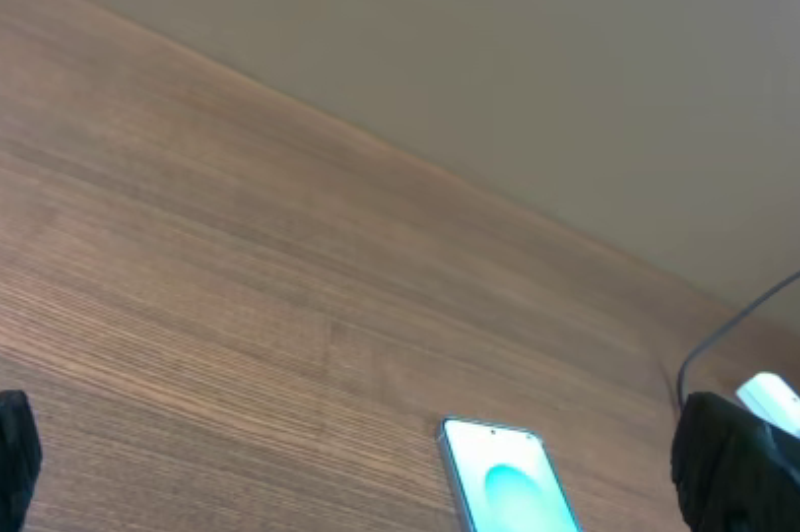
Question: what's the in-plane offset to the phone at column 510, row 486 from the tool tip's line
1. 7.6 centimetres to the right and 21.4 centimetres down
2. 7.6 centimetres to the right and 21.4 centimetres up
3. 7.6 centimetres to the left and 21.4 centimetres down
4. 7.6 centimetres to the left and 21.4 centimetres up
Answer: 1

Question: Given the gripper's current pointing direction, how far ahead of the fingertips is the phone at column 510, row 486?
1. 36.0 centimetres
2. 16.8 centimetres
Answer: 2

